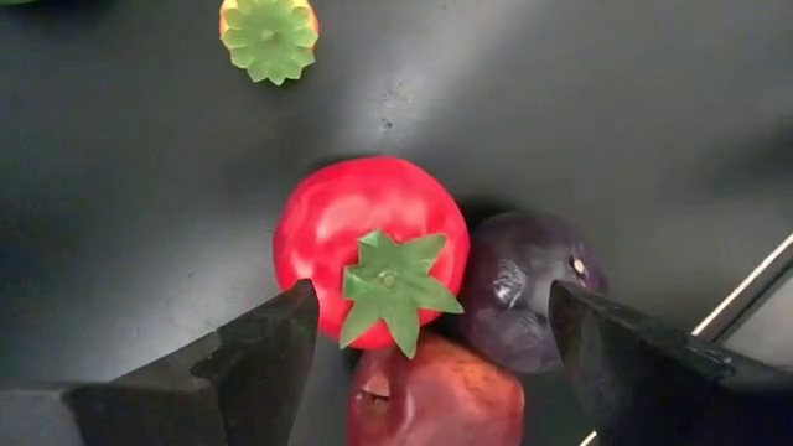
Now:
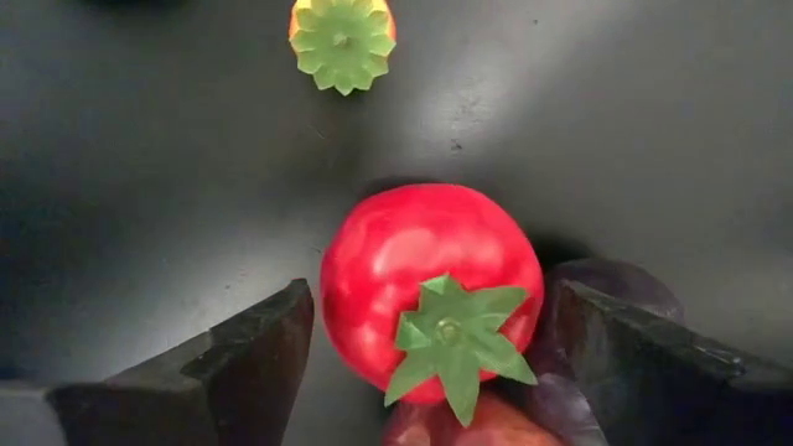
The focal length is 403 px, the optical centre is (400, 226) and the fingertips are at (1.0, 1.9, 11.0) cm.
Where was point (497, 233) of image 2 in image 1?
[422, 193]
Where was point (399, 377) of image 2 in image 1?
[350, 323]
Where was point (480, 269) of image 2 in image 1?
[409, 224]
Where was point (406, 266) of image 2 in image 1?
[345, 228]
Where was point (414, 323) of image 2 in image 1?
[356, 275]
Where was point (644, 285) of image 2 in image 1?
[554, 228]
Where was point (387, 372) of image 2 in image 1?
[339, 320]
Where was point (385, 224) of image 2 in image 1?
[324, 195]
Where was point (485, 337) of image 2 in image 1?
[418, 281]
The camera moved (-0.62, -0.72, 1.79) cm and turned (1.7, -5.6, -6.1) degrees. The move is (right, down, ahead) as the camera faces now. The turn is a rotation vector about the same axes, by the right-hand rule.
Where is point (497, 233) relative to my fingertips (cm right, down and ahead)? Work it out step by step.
Match in image 1: (422, 193)
Lens distortion: small
With the camera's turn undone = (422, 193) rotated by (-1.7, 5.6, 6.1) degrees = (464, 209)
Disparity in x = 464 − 497 = -33 px
Pixels from centre = 464 − 400 = 64 px
Depth = (focal length × move right − pixels from centre × move ahead) / disparity = (403 × (-0.62) − 64 × 1.79) / (-33) = (-249.86 − 114.56) / (-33) = -364.42 / (-33) = 11.0 cm
Right of the camera = (x − centre x) × depth / focal length = (497 − 400) × 11.0 / 403 = 2.6 cm
Down from the camera = (y − centre y) × depth / focal length = (233 − 226) × 11.0 / 403 = 0.2 cm
Offset = (right, down, depth) − fingertips = (2.6, 0.2, 11.0) − (1.0, 1.9, 11.0) = (1.6, -1.7, 0.0) cm
Would the fingertips close on that exact spot? maybe
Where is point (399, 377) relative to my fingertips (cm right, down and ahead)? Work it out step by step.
Match in image 1: (350, 323)
Lens distortion: small
With the camera's turn undone = (350, 323) rotated by (-1.7, 5.6, 6.1) degrees = (379, 331)
Disparity in y = 331 − 377 = -46 px
Pixels from centre = 331 − 226 = 105 px
Depth = (focal length × move down − pixels from centre × move ahead) / disparity = (403 × (-0.72) − 105 × 1.79) / (-46) = (-290.16 − 187.95) / (-46) = -478.11 / (-46) = 10.4 cm
Right of the camera = (x − centre x) × depth / focal length = (399 − 400) × 10.4 / 403 = 0.0 cm
Down from the camera = (y − centre y) × depth / focal length = (377 − 226) × 10.4 / 403 = 3.9 cm
Offset = (right, down, depth) − fingertips = (0.0, 3.9, 10.4) − (1.0, 1.9, 11.0) = (-1.0, 2.0, -0.6) cm
Would the fingertips close on that exact spot? maybe
